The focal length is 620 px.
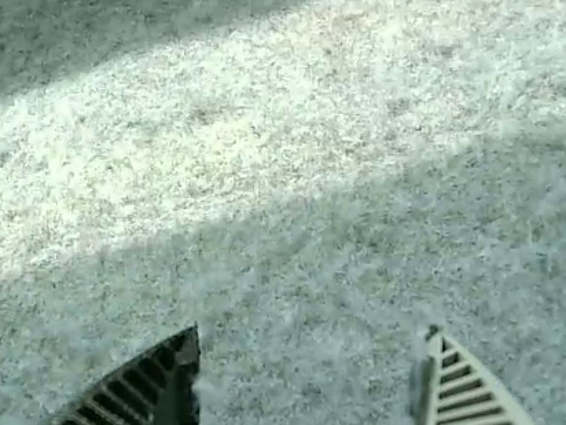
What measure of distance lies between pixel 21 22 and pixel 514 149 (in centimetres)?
19.9

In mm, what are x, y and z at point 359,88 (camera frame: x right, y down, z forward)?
(25, -41, 216)

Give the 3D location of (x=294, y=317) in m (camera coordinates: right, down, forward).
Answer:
(0.003, 0.030, 0.179)

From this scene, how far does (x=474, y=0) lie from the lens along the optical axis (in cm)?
22.7

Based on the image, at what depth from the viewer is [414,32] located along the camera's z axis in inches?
8.83

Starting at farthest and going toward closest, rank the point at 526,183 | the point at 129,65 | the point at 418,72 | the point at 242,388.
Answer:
the point at 129,65 > the point at 418,72 > the point at 526,183 > the point at 242,388

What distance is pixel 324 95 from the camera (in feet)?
0.710

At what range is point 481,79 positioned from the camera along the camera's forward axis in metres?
0.211

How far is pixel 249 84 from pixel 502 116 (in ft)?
0.275

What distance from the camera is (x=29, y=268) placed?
7.78 inches

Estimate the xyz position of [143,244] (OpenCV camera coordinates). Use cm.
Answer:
(-4.5, 1.0, 19.7)

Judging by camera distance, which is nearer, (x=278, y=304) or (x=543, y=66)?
(x=278, y=304)

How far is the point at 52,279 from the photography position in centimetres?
19.4

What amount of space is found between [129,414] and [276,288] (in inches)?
3.52

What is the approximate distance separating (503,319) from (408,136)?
2.54 inches

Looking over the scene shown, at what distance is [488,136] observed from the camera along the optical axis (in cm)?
20.0

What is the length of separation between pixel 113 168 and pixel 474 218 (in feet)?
0.389

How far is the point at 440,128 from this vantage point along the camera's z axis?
20.4 centimetres

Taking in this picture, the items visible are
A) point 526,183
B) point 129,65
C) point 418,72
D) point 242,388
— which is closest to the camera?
point 242,388

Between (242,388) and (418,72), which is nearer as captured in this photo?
(242,388)

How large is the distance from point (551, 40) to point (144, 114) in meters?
0.138

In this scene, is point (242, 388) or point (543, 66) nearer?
point (242, 388)

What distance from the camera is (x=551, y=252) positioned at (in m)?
0.179
